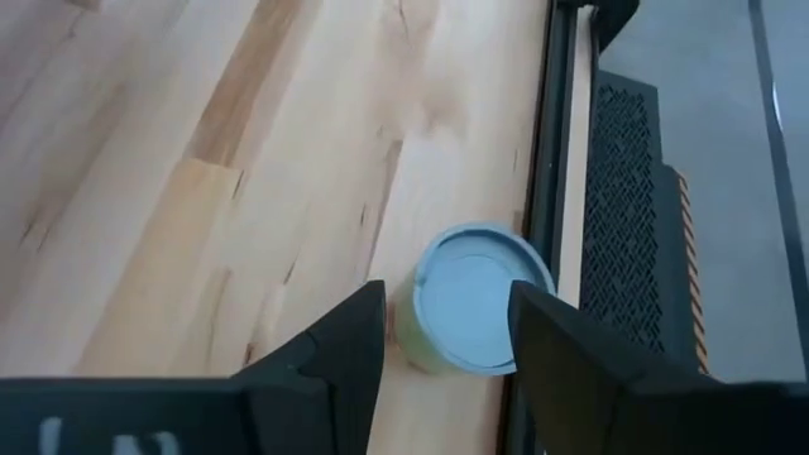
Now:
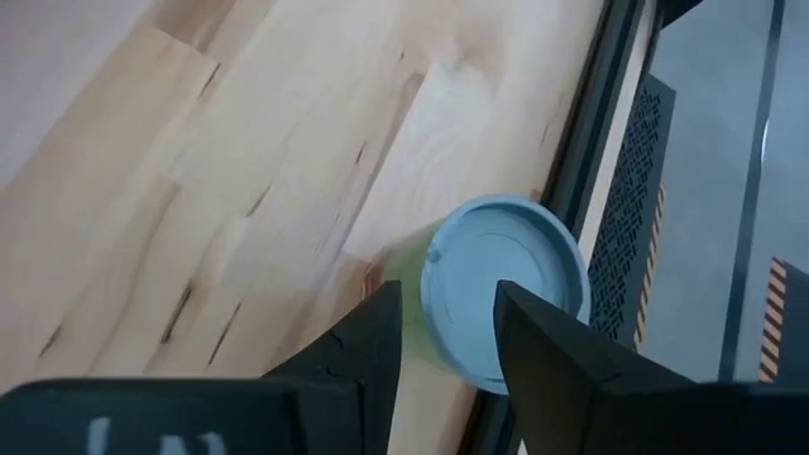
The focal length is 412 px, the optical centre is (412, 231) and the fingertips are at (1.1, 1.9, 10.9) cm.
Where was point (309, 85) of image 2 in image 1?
[312, 171]
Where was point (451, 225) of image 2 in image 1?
[431, 254]
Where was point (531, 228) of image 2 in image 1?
[499, 245]
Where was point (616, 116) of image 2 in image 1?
[572, 131]
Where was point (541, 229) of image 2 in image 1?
[505, 244]
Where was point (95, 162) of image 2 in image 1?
[167, 266]
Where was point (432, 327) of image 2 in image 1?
[431, 339]
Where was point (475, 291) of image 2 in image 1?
[462, 302]
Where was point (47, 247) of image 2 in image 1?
[143, 335]
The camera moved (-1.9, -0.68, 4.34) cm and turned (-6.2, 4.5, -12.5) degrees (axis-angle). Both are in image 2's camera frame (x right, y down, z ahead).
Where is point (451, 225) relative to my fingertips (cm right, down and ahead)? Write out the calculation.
In image 1: (431, 254)
Lens distortion: small
With the camera's turn undone = (431, 254) rotated by (6.2, -4.5, 12.5) degrees = (398, 210)
Disparity in x = 398 - 451 = -53 px
Pixels from centre = 398 - 412 = -14 px
Depth = (focal length × move right - pixels from centre × move ahead) / disparity = (412 × (-1.9) - (-14) × 4.34) / (-53) = (-782.8 - (-60.76)) / (-53) = -722.04 / (-53) = 13.6 cm
Right of the camera = (x - centre x) × depth / focal length = (451 - 412) × 13.6 / 412 = 1.3 cm
Down from the camera = (y - centre y) × depth / focal length = (225 - 231) × 13.6 / 412 = -0.2 cm
From the fingertips = (right, down, depth) - fingertips = (1.3, -0.2, 13.6) - (1.1, 1.9, 10.9) = (0.2, -2.1, 2.7) cm
Between the fingers? no
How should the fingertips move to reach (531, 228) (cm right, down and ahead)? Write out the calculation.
In image 1: (499, 245)
Lens distortion: small
With the camera's turn undone = (499, 245) rotated by (6.2, -4.5, 12.5) degrees = (466, 216)
Disparity in x = 466 - 531 = -65 px
Pixels from centre = 466 - 412 = 54 px
Depth = (focal length × move right - pixels from centre × move ahead) / disparity = (412 × (-1.9) - 54 × 4.34) / (-65) = (-782.8 - 234.36) / (-65) = -1017.16 / (-65) = 15.6 cm
Right of the camera = (x - centre x) × depth / focal length = (531 - 412) × 15.6 / 412 = 4.5 cm
Down from the camera = (y - centre y) × depth / focal length = (228 - 231) × 15.6 / 412 = -0.1 cm
From the fingertips = (right, down, depth) - fingertips = (4.5, -0.1, 15.6) - (1.1, 1.9, 10.9) = (3.4, -2.0, 4.7) cm
Between the fingers? no
